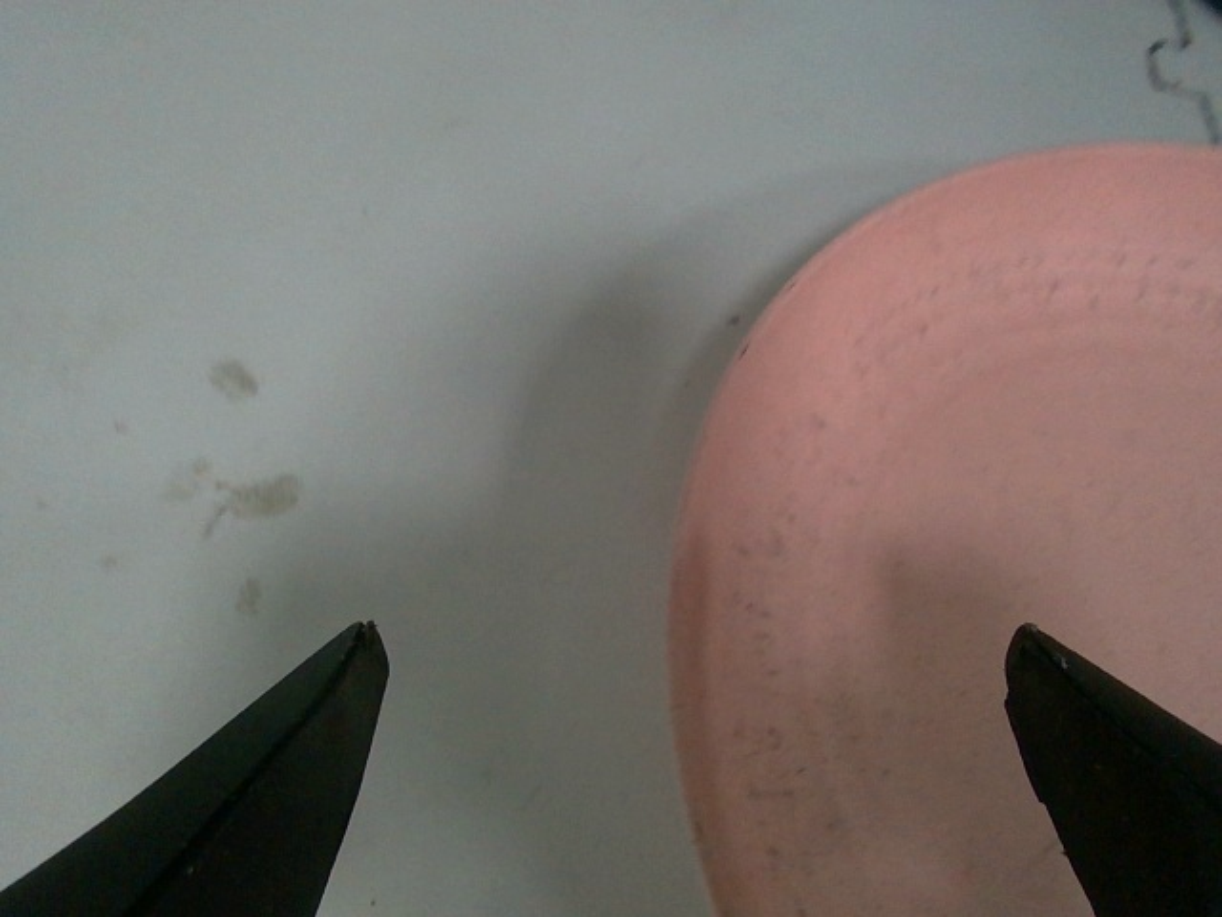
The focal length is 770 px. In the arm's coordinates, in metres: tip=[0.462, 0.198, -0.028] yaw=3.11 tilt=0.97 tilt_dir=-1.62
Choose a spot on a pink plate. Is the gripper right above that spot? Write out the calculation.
Pink plate: pixel (961, 444)
Spot straight below the gripper: (651, 680)
Offset right in the image ~ 0.071 m
Offset up in the image ~ 0.055 m
Image right, in the arm's axes = (cos(yaw), sin(yaw)) = (cos(3.11), sin(3.11)) = (-1.000, 0.032)
Image up, in the arm's axes = (-sin(yaw), cos(yaw)) = (-0.032, -1.000)
Move = offset right * image right + offset up * image up = 0.071 * (-1.000, 0.032) + 0.055 * (-0.032, -1.000) = (-0.073, -0.053) m
Goal = tip + move = (0.462, 0.198) + (-0.073, -0.053) = (0.389, 0.145) m
Distance to move = sqrt((-0.073)**2 + (-0.053)**2) = 0.090 m
Lined up (within 0.02 m)? 0.090 >= 0.02, so no
